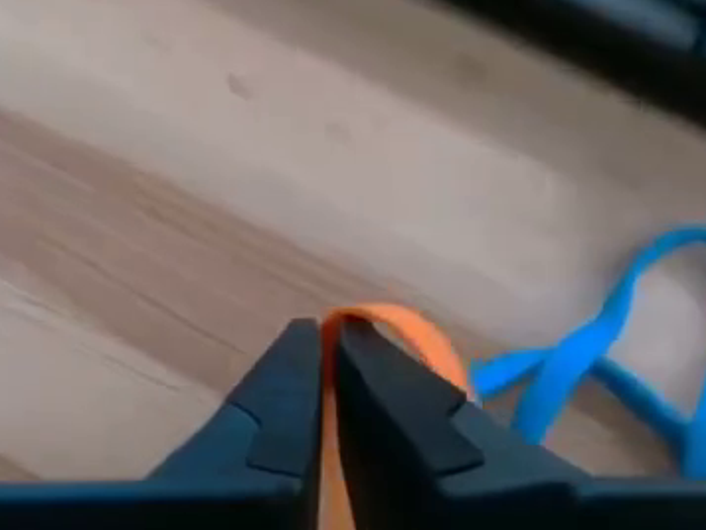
Tell me the distance from the camera to point (x=165, y=93). Around 12.9 cm
At what distance from the camera does point (x=665, y=329) appear? Around 13.7 cm
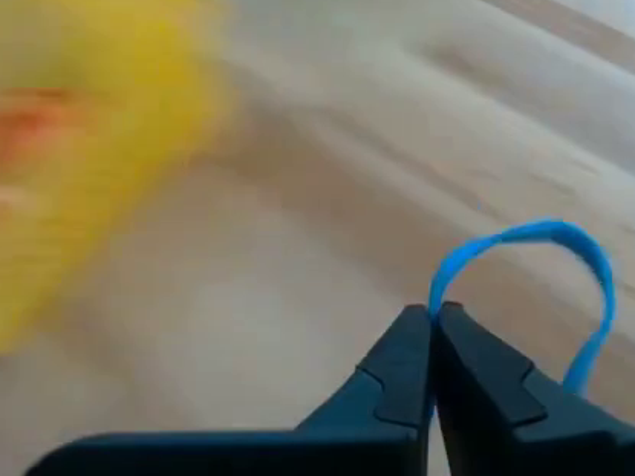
Tell me the distance from the camera to point (x=363, y=441). Around 3.4 cm
At what distance from the camera does point (x=444, y=69) appear? Around 21.0 cm
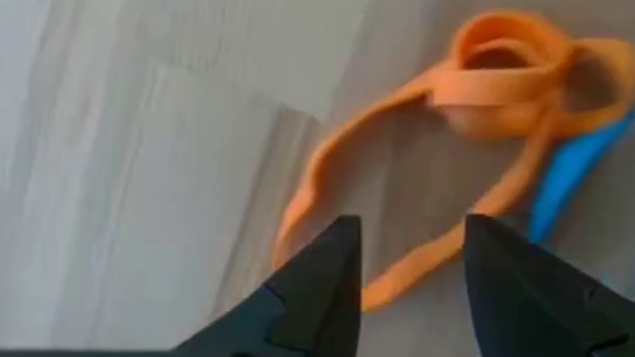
Tell me the distance from the camera to the table @ (x=80, y=41). Around 13.2 cm
At what distance from the camera does point (x=398, y=78) appear? Around 11.5 cm
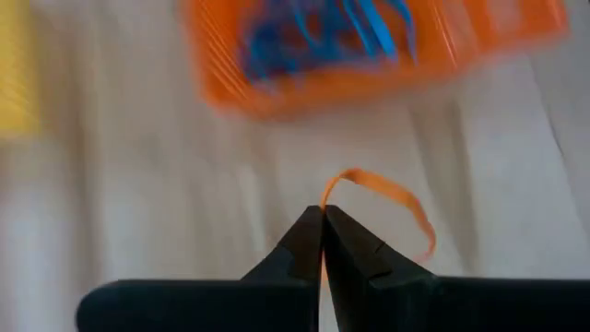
Tell me the distance from the camera to point (x=36, y=193). Around 16.3 cm
At what distance from the camera does point (x=574, y=243) appear? Around 16.7 cm
